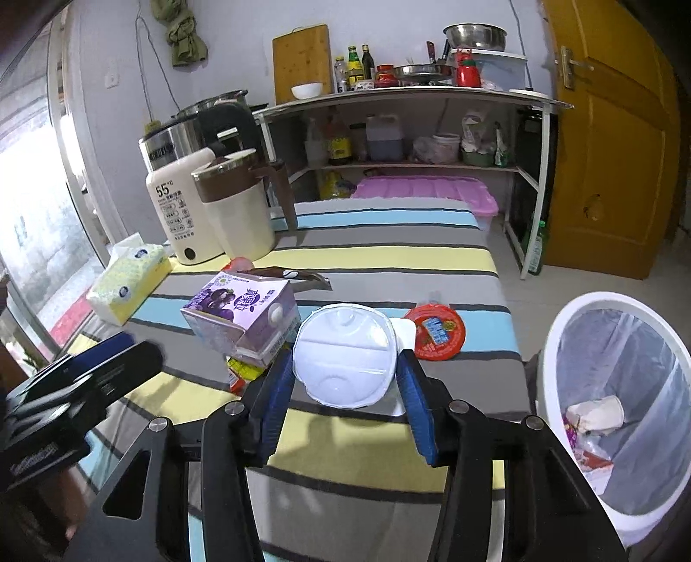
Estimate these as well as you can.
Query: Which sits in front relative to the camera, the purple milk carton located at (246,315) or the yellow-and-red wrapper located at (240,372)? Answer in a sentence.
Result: Comparing the purple milk carton located at (246,315) with the yellow-and-red wrapper located at (240,372), the nearer to the camera is the purple milk carton.
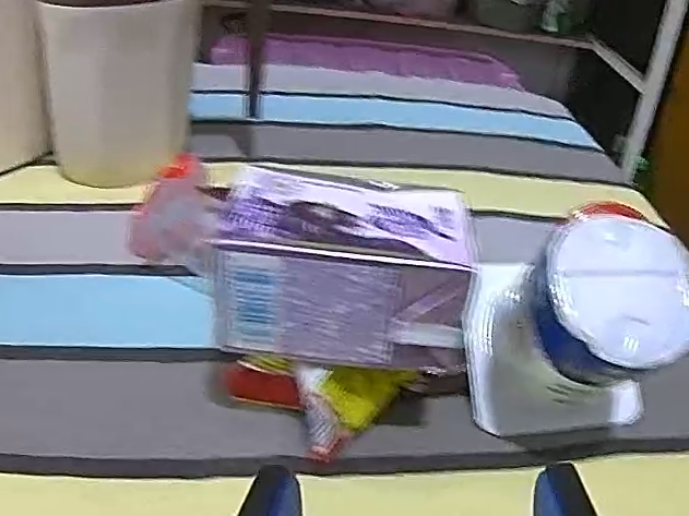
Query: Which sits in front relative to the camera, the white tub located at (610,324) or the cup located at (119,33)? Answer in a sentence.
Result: Comparing the white tub located at (610,324) with the cup located at (119,33), the nearer to the camera is the white tub.
